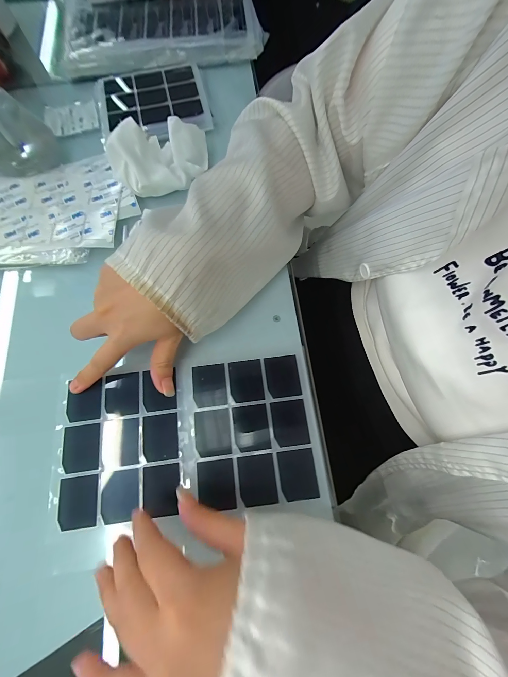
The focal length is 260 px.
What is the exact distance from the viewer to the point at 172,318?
7.99 inches

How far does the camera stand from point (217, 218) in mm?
212

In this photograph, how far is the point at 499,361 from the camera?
181 mm

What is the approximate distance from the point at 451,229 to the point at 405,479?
10.54 inches

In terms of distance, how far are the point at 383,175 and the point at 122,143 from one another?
0.270m

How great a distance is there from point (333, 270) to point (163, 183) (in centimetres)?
23.1

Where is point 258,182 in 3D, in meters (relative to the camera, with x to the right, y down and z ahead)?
(0.004, -0.135, 0.226)

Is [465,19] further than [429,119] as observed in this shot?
No

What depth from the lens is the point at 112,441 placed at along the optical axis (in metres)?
0.238

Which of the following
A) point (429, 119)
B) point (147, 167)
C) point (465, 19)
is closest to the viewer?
point (465, 19)

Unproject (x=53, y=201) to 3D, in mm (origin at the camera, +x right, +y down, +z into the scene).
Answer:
(-239, -165, 311)

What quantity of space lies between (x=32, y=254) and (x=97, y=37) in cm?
37.5

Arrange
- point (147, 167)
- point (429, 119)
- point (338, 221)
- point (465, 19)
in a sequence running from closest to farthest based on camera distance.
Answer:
point (465, 19) → point (429, 119) → point (147, 167) → point (338, 221)

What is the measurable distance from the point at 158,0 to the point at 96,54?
146 millimetres

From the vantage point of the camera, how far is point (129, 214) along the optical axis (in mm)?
309

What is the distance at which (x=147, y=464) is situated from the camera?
0.231 metres

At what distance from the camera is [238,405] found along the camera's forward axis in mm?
246

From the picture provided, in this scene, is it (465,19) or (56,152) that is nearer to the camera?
(465,19)

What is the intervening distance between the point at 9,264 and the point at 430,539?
66.8 cm

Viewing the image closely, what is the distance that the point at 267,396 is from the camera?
9.78 inches

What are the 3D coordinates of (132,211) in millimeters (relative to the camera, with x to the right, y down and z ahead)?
(-145, -151, 310)

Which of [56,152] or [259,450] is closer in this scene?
[259,450]

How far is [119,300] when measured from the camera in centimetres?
20.9
